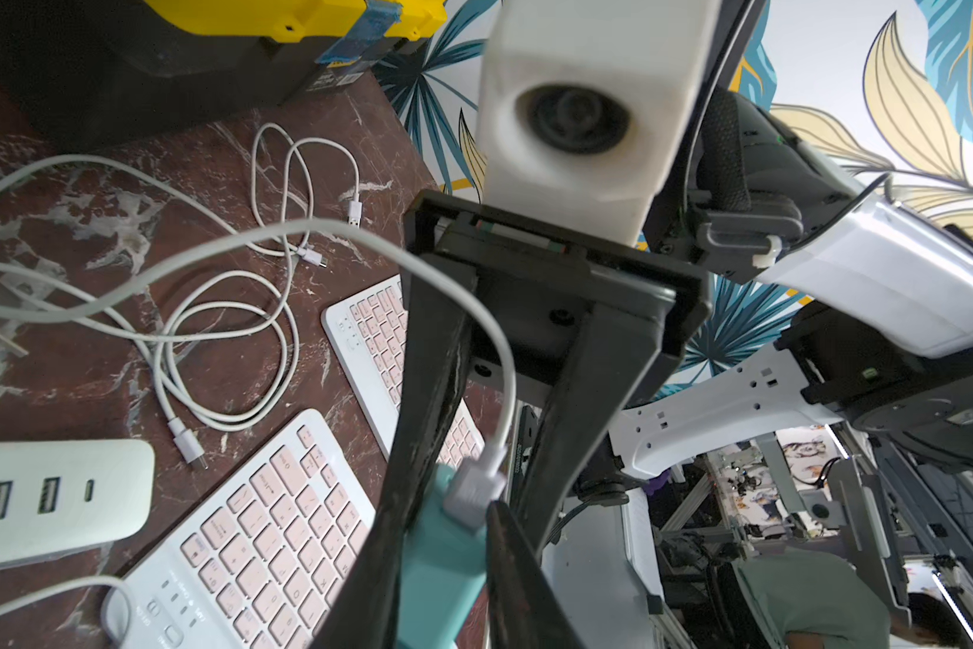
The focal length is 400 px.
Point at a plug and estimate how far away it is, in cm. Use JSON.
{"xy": [186, 441], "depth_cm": 22.5}
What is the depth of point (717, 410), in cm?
38.1
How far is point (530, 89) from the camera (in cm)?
6.3
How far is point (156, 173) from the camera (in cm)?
26.9
